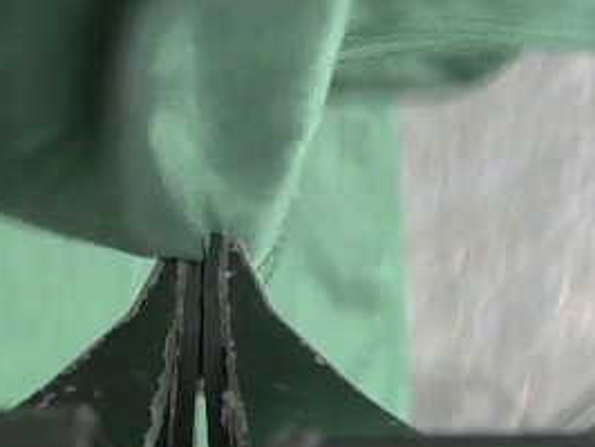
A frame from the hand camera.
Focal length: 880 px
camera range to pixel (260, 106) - 7.0 inches
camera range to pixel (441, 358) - 19.6 inches
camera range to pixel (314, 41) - 7.0 inches
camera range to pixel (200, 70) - 6.9 inches
